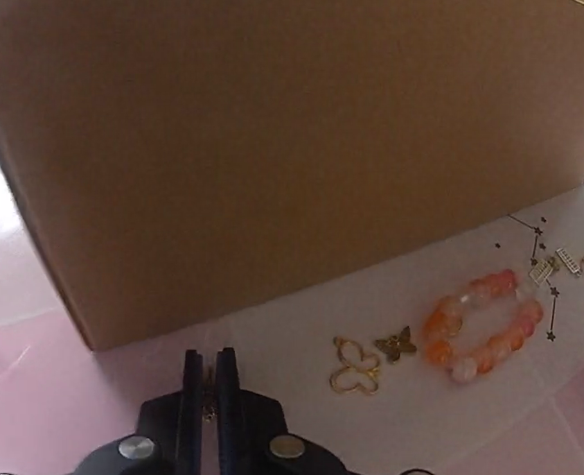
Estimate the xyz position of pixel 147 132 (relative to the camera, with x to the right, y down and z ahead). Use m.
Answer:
(-0.026, -0.020, 0.073)

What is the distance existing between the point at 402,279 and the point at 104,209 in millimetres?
112

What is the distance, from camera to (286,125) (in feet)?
0.285

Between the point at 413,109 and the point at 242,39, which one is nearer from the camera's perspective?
the point at 242,39

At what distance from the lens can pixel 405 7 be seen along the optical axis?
76 mm

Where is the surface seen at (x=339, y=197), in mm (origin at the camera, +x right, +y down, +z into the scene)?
(13, -11, 114)

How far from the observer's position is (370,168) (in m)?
0.111

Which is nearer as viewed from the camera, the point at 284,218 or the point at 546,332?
the point at 284,218

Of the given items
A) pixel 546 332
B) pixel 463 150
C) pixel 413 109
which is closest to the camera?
pixel 413 109

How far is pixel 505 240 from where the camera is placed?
0.179 meters

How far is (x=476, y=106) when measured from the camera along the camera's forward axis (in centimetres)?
11.1

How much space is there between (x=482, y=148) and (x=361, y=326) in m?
0.072

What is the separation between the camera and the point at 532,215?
0.641ft

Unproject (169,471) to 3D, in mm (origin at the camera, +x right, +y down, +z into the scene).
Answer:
(-22, 45, 70)

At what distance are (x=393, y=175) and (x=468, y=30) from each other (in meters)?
0.046

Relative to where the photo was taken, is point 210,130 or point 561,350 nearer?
point 210,130

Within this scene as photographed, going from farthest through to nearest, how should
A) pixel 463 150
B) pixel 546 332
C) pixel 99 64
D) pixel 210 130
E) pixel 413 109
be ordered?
pixel 546 332, pixel 463 150, pixel 413 109, pixel 210 130, pixel 99 64

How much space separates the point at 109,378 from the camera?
11.6cm

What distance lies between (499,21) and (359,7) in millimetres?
45

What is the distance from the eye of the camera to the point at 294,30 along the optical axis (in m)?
0.071

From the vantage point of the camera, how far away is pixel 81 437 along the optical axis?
102 millimetres

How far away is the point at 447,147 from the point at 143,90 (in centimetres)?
8.9

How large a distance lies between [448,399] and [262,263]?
7.6 centimetres
